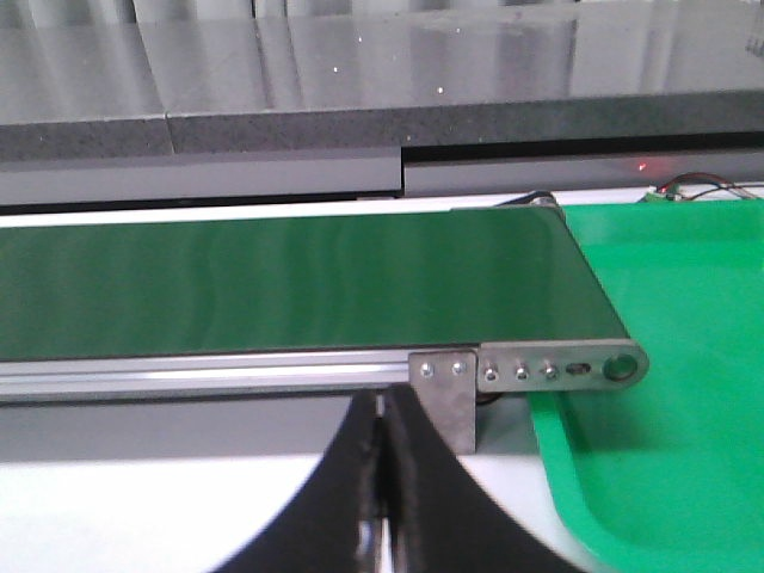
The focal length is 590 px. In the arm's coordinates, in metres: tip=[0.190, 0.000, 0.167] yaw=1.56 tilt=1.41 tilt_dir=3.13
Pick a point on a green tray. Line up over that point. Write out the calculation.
Green tray: at (653, 464)
Spot straight below the gripper: below the image
Error right in the image ≈ 0.131 m
Error up in the image ≈ 0.129 m
Image right, in the arm's axes = (cos(yaw), sin(yaw)) = (cos(1.56), sin(1.56)) = (0.011, 1.000)
Image up, in the arm's axes = (-sin(yaw), cos(yaw)) = (-1.000, 0.011)
Move = error right × image right + error up × image up = 0.131 × (0.011, 1.000) + 0.129 × (-1.000, 0.011) = (-0.128, 0.132) m
New position = tip + move = (0.190, 0.000) + (-0.128, 0.132) = (0.062, 0.132) m
Distance to move = √((-0.128)² + 0.132²) = 0.184 m
Lined up before the move (within 0.02 m)? 0.184 ≥ 0.02, so no
